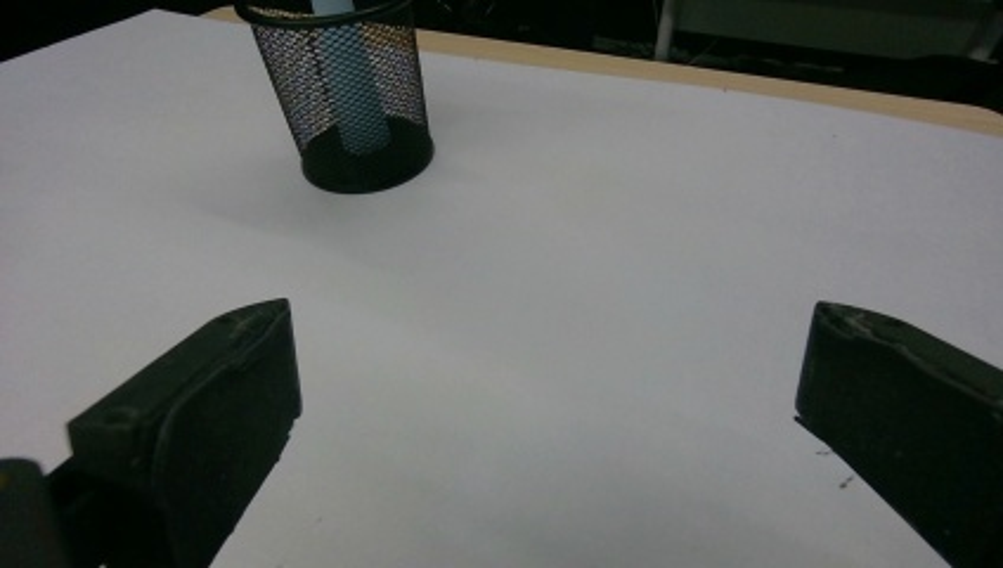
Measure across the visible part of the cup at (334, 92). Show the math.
Real size ≈ 7.4 cm
Edge pixels: (279, 100), (419, 80)
Apparent size = √((419 − 279)² + (100 − 80)²) = 141 px
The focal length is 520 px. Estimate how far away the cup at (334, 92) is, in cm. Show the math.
Distance = focal length × real size ÷ apparent size = 520 × 7.4 ÷ 141 = 27.3 cm
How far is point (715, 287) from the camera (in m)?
0.237
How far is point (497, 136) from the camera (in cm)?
34.0
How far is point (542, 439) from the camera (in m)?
0.187
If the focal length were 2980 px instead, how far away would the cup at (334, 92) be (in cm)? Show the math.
Distance = focal length × real size ÷ apparent size = 2980 × 7.4 ÷ 141 = 156.4 cm
